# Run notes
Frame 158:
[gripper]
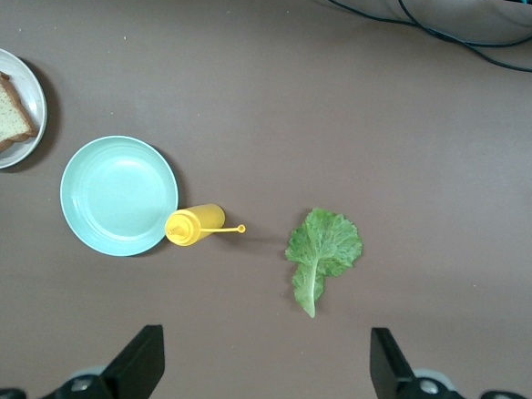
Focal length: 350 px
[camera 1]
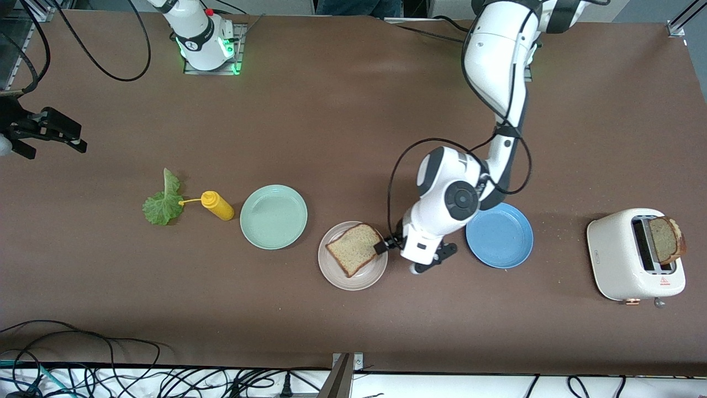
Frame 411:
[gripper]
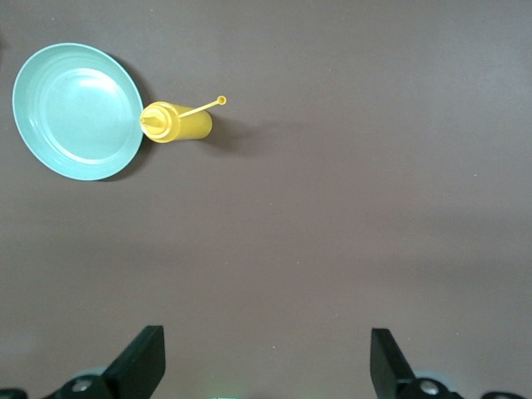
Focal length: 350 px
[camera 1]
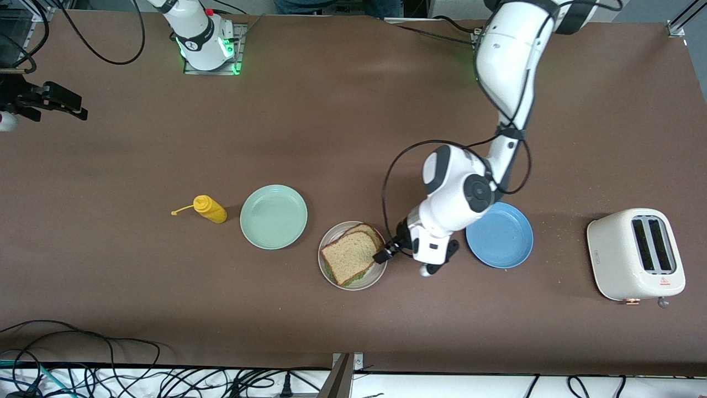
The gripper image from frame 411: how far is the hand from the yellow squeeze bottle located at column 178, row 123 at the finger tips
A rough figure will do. Approximately 33 cm
